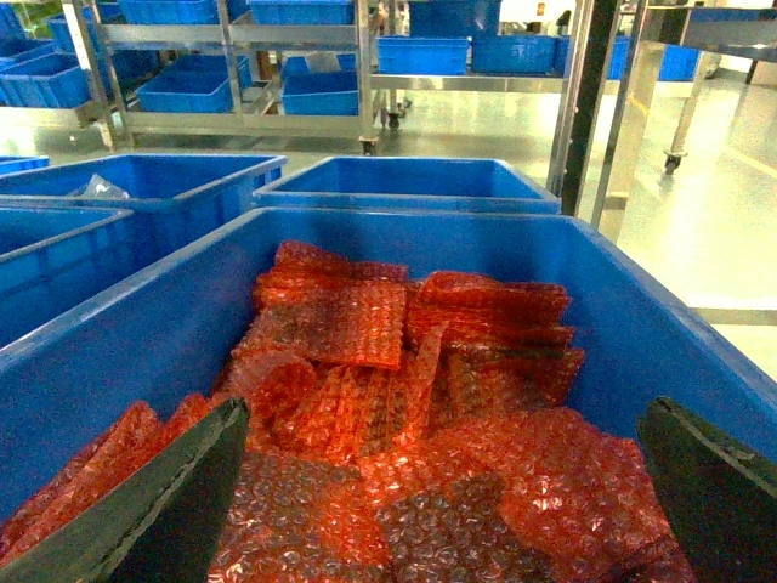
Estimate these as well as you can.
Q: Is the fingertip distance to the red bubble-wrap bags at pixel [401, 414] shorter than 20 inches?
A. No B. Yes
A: B. Yes
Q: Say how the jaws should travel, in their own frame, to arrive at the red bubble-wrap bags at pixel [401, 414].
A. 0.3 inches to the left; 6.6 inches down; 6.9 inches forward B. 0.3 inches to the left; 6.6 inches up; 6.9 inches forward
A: A. 0.3 inches to the left; 6.6 inches down; 6.9 inches forward
